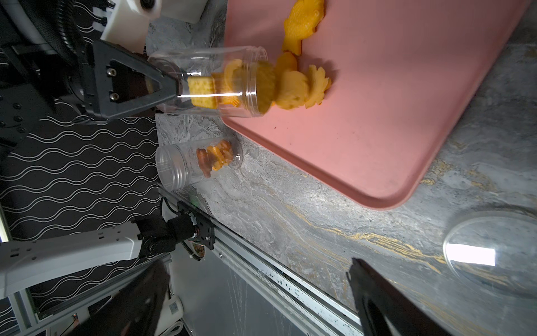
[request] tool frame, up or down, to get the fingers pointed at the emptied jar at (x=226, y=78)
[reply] up
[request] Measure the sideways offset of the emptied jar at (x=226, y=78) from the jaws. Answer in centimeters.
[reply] left: 3.3 centimeters
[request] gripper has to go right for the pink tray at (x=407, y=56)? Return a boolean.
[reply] true
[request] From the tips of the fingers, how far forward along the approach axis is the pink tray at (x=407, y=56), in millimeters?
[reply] ~120 millimeters
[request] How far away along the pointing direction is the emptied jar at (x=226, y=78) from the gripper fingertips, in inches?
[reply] ~4.9 inches
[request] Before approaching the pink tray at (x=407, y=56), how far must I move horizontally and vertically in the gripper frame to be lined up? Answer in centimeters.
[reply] right: 12.5 centimeters, then up: 9.3 centimeters
